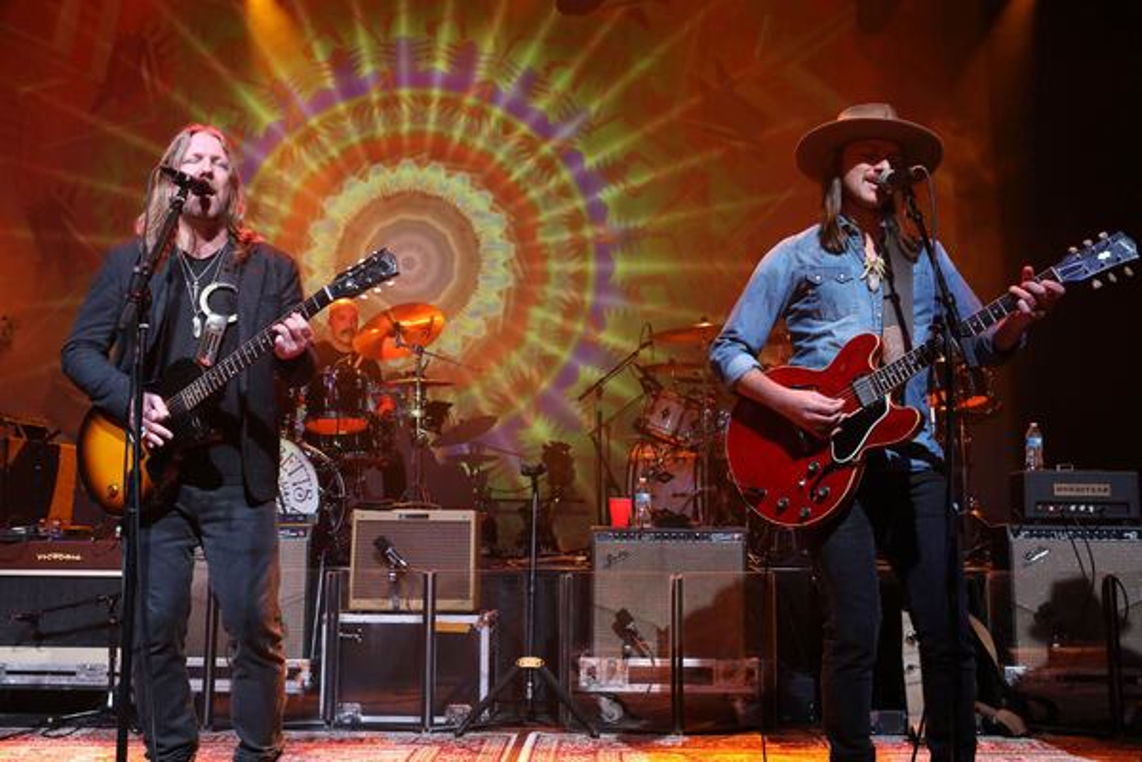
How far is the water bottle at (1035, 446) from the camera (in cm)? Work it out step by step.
Edges: (1033, 421), (1034, 470)
Actual size across the view ≈ 29.5 cm
Apparent size = √((1034 − 1033)² + (470 − 421)²) = 49 px
Focal length ≈ 1110 px
Depth = focal length × actual size ÷ apparent size = 1110 × 29.5 ÷ 49 = 668.3 cm
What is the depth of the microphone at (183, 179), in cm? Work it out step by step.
Edges: (158, 169), (216, 192)
Actual size across the view ≈ 18.7 cm
Apparent size = √((216 − 158)² + (192 − 169)²) = 62 px
Depth = focal length × actual size ÷ apparent size = 1110 × 18.7 ÷ 62 = 334.8 cm
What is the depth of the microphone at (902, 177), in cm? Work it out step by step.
Edges: (875, 180), (929, 175)
Actual size across the view ≈ 15.2 cm
Apparent size = √((929 − 875)² + (180 − 175)²) = 54 px
Depth = focal length × actual size ÷ apparent size = 1110 × 15.2 ÷ 54 = 312.4 cm
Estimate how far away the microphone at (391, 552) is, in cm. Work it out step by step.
Edges: (376, 536), (401, 570)
Actual size across the view ≈ 21.7 cm
Apparent size = √((401 − 376)² + (570 − 536)²) = 42 px
Depth = focal length × actual size ÷ apparent size = 1110 × 21.7 ÷ 42 = 573.5 cm
